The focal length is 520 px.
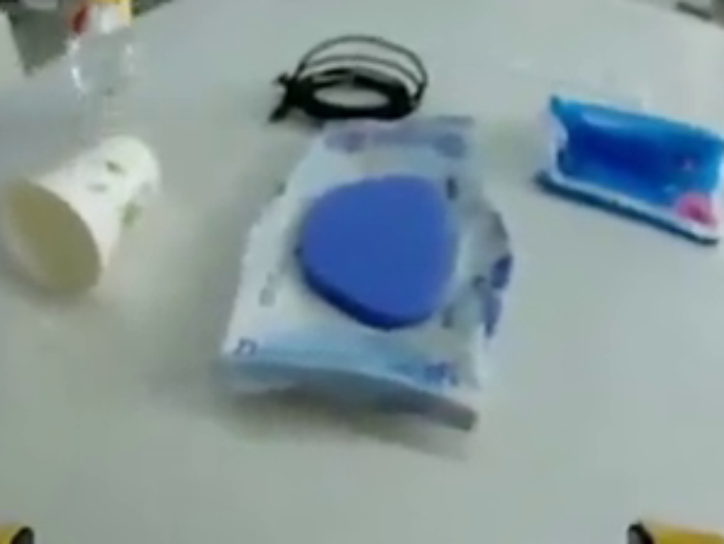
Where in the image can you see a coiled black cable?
(349, 81)

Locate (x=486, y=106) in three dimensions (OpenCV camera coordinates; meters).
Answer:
(0.101, -0.135, 0.398)

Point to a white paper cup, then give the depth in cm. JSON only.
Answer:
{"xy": [79, 208], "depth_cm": 21.9}

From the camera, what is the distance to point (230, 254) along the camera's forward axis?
0.888 ft

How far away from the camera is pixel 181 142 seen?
36.7cm

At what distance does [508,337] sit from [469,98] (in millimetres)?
252

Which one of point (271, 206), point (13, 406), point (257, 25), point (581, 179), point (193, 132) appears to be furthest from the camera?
point (257, 25)

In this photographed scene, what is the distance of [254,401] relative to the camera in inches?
8.01

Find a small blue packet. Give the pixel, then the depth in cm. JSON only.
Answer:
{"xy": [635, 162], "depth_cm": 30.6}

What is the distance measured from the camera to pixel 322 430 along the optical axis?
194mm

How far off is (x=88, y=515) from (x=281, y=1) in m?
0.716

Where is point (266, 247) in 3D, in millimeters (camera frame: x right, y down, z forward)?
(-46, -12, 251)

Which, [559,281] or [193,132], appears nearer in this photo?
[559,281]

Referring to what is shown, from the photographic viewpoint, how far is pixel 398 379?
0.182 meters

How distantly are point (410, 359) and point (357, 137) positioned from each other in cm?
17.6

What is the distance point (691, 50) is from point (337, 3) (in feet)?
1.670

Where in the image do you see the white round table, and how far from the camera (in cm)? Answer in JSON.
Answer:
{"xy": [708, 442], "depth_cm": 17.9}

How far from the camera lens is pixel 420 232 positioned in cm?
26.2

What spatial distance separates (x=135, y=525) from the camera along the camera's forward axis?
162 mm

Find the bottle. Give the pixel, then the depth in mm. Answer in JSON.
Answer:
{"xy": [96, 32], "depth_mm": 352}

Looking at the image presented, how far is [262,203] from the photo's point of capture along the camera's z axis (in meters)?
0.302

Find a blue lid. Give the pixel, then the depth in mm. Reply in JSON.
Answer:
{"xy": [374, 259], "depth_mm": 247}

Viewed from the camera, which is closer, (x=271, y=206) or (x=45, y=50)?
(x=271, y=206)
